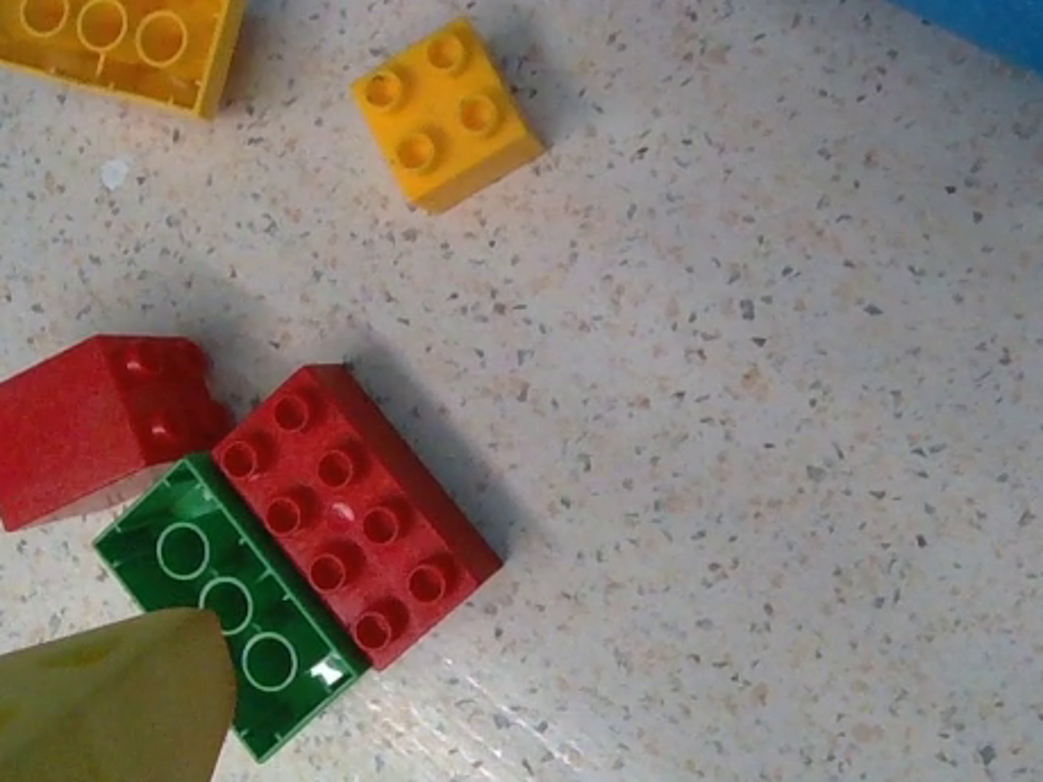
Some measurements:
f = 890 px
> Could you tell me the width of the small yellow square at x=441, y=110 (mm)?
I'd say 31 millimeters.
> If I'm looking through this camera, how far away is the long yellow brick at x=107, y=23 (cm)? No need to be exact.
Looks like 21 centimeters.
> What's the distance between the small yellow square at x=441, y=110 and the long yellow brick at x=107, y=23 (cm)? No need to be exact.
9 centimeters or so.
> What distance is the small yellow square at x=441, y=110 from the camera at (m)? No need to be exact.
I'd estimate 0.20 meters.
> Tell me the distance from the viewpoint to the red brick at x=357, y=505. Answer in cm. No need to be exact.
Somewhere near 20 centimeters.
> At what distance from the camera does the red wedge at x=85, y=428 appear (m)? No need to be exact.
I'd estimate 0.19 meters.
